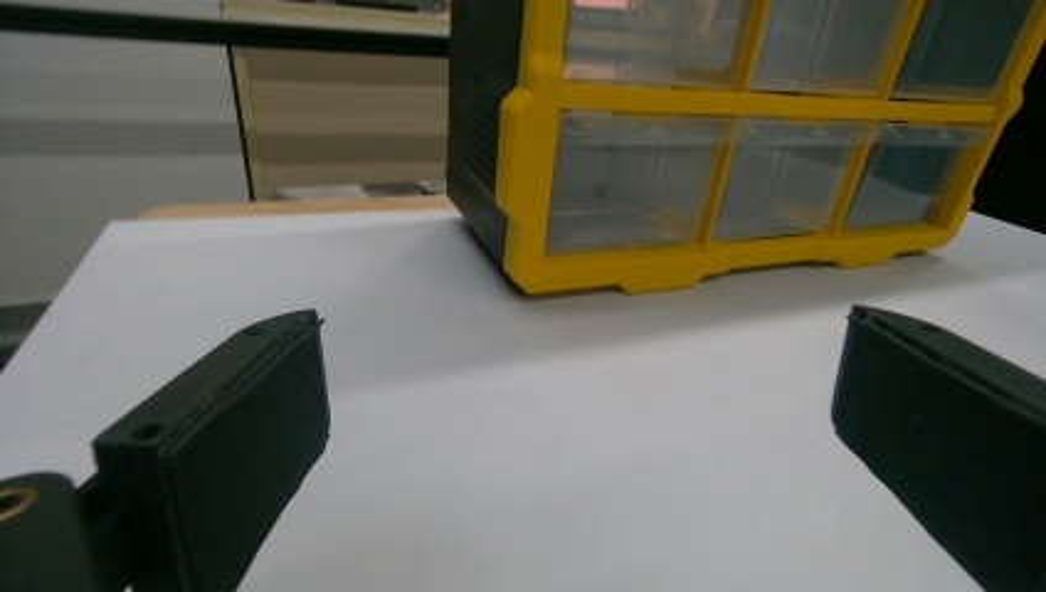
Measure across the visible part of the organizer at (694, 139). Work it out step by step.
Actual size ≈ 40.8 cm
Edges: (450, 146), (992, 146)
Size in the image = 992 - 450 = 542 px
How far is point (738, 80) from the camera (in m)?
0.30
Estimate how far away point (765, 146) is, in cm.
33.6
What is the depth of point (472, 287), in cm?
32.1
